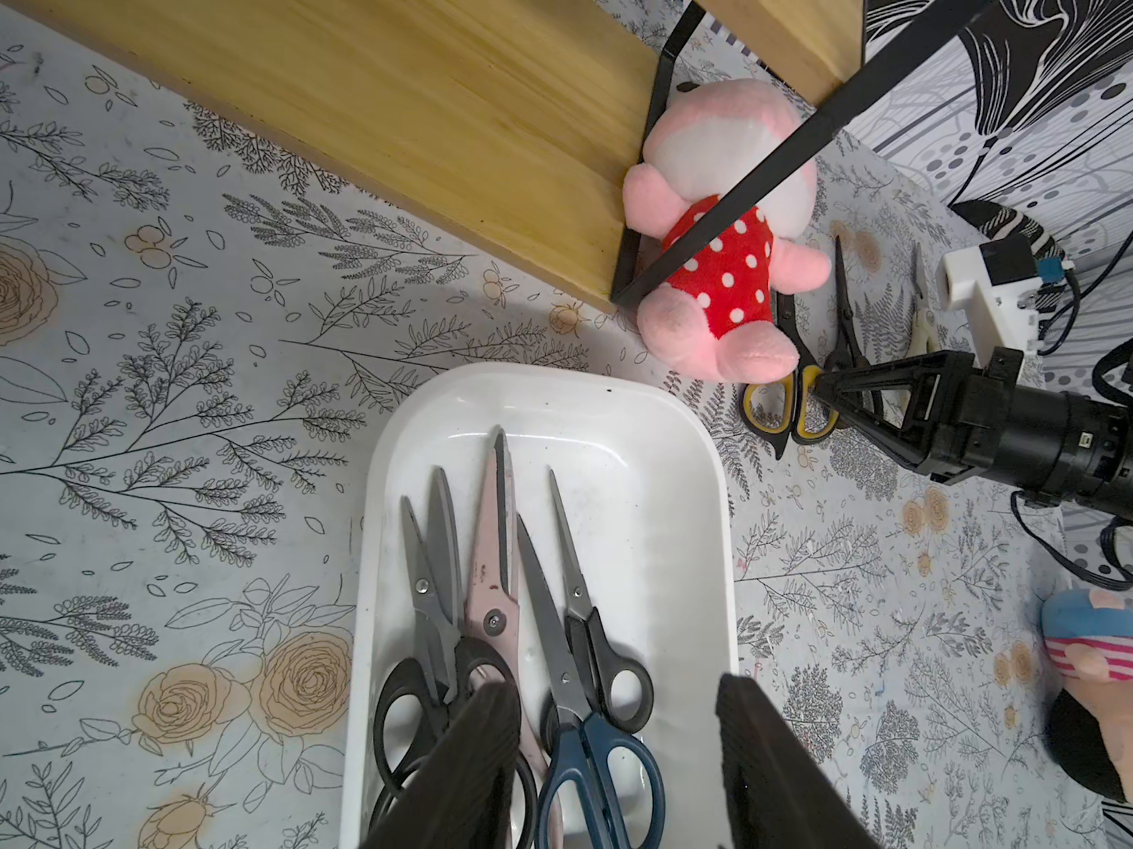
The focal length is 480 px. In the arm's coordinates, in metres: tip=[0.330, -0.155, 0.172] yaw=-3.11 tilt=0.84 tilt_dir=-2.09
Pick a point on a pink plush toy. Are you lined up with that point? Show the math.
Pink plush toy: pixel (708, 329)
Where the gripper would land if lowered straight down: (449, 609)
Offset right in the picture ≈ 0.124 m
Offset up in the picture ≈ 0.139 m
Picture right, in the arm's axes = (cos(yaw), sin(yaw)) = (cos(-3.11), sin(-3.11)) = (-1.000, -0.032)
Picture up, in the arm's axes = (-sin(yaw), cos(yaw)) = (0.032, -1.000)
Move = offset right * picture right + offset up * picture up = 0.124 * (-1.000, -0.032) + 0.139 * (0.032, -1.000) = (-0.120, -0.143) m
Target = tip + move = (0.330, -0.155) + (-0.120, -0.143) = (0.210, -0.298) m
Distance to move = sqrt((-0.120)^2 + (-0.143)^2) = 0.187 m
Lined up (within 0.02 m)? 0.187 >= 0.02, so no
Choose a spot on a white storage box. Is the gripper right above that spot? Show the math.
White storage box: pixel (623, 441)
Where the gripper would land if lowered straight down: (449, 609)
Offset right in the picture ≈ 0.089 m
Offset up in the picture ≈ 0.080 m
Picture right, in the arm's axes = (cos(yaw), sin(yaw)) = (cos(-3.11), sin(-3.11)) = (-1.000, -0.032)
Picture up, in the arm's axes = (-sin(yaw), cos(yaw)) = (0.032, -1.000)
Move = offset right * picture right + offset up * picture up = 0.089 * (-1.000, -0.032) + 0.080 * (0.032, -1.000) = (-0.086, -0.083) m
Target = tip + move = (0.330, -0.155) + (-0.086, -0.083) = (0.244, -0.238) m
Distance to move = sqrt((-0.086)^2 + (-0.083)^2) = 0.120 m
Lined up (within 0.02 m)? 0.120 >= 0.02, so no
